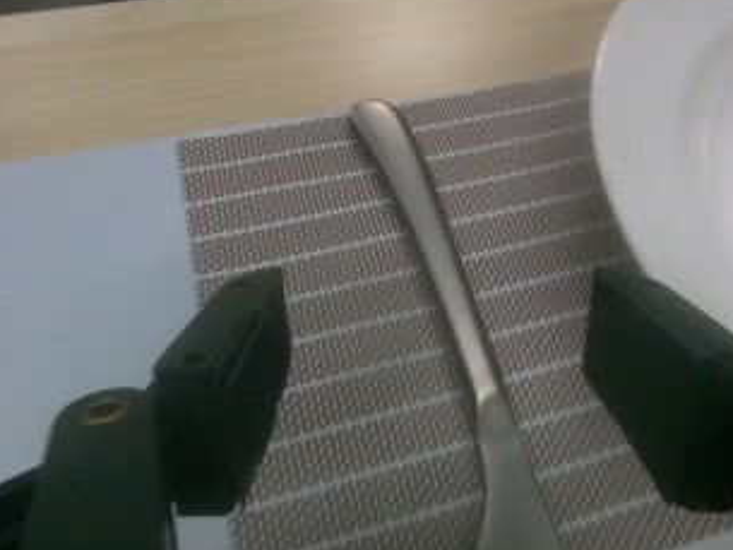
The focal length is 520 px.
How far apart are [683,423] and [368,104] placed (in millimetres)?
133

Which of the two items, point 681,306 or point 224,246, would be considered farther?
point 224,246

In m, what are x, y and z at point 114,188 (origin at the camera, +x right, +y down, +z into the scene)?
(-0.077, -0.026, 0.161)

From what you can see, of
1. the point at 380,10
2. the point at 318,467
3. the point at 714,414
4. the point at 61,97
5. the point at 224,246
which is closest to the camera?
the point at 714,414

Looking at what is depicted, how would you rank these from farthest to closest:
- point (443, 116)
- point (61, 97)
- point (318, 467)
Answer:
point (61, 97)
point (443, 116)
point (318, 467)

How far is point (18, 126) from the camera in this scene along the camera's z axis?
19.5 centimetres

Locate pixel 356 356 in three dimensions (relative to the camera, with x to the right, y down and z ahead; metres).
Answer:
(-0.002, 0.022, 0.141)

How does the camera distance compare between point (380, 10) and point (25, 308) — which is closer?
point (25, 308)

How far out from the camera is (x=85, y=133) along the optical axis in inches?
7.59

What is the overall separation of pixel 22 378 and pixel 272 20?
166 millimetres

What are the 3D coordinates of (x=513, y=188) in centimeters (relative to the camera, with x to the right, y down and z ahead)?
(4.7, -2.8, 16.6)

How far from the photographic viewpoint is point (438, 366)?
14.1 centimetres

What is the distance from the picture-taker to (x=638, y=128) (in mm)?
138

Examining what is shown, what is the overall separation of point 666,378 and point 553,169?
10.7 cm

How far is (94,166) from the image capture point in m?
0.165

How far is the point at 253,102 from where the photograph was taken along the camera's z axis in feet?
0.658

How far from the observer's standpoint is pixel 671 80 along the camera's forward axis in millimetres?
149

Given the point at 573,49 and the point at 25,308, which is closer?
the point at 25,308

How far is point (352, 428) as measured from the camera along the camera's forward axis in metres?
0.134

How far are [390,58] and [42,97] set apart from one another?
13.5 centimetres

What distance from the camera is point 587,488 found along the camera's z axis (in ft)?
0.421

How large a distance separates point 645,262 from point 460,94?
0.095 meters

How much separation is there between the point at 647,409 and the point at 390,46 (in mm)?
180
